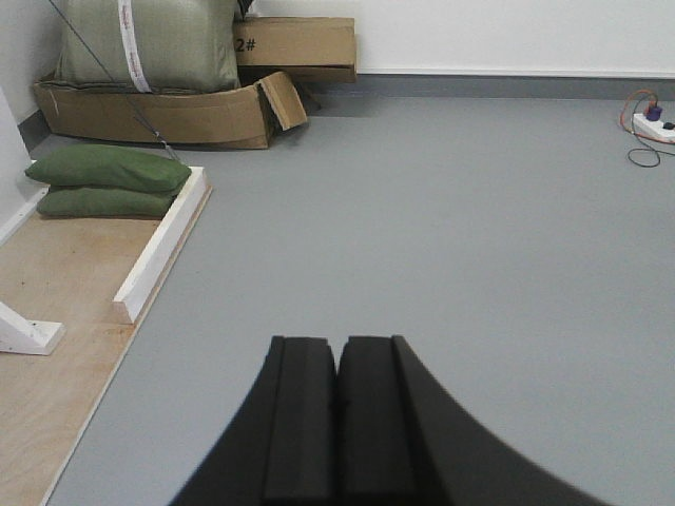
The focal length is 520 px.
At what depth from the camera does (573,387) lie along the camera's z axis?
46.25 inches

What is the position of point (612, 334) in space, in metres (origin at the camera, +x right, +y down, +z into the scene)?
(0.678, 0.245, 1.296)

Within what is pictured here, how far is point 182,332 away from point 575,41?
2.022 meters

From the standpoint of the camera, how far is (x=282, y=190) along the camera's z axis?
1848 millimetres

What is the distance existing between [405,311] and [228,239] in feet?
1.985

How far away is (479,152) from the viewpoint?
80.31 inches

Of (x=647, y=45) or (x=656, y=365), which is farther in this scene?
(x=647, y=45)

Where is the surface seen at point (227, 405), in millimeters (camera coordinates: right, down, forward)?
(-240, 372, 1149)

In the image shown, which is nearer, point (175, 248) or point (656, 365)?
point (656, 365)

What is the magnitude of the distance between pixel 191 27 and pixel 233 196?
61.3 centimetres

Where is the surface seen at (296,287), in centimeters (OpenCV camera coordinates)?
(-11.1, 14.3, 144.4)

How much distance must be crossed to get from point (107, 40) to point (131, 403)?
1.303 m

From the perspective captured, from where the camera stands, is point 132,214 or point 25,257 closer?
point 25,257

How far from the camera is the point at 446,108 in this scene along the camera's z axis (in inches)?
93.24

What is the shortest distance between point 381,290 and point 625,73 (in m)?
1.706

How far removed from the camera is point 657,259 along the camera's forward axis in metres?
1.518

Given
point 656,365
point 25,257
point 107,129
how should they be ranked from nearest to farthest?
point 656,365 → point 25,257 → point 107,129

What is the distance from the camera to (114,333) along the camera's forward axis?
1.304 m

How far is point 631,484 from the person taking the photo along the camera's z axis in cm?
99.8

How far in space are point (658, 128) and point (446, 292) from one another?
1.364 meters

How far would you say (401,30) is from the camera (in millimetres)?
2313

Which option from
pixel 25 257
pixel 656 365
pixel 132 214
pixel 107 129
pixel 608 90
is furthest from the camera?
pixel 608 90

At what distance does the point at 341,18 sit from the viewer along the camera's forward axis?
7.394 feet
